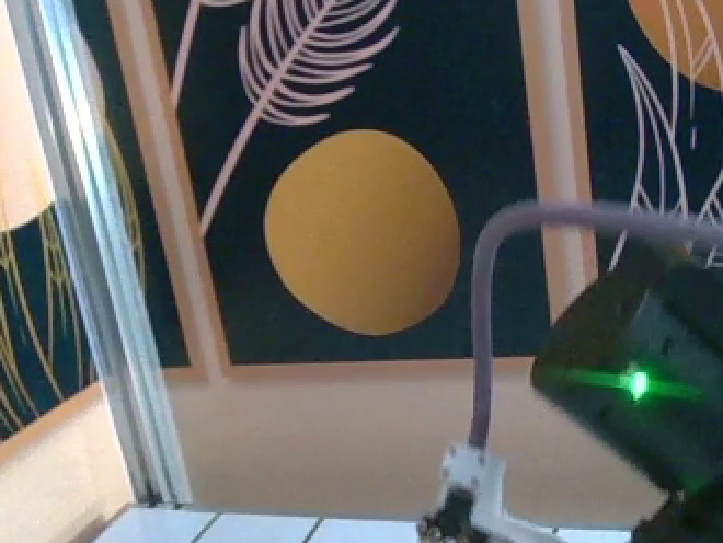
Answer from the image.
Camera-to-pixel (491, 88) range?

about 67.5 centimetres

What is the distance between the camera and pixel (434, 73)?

about 68.7 centimetres

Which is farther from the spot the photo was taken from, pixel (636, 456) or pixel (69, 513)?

pixel (69, 513)

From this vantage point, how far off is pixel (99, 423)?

about 83.8 centimetres

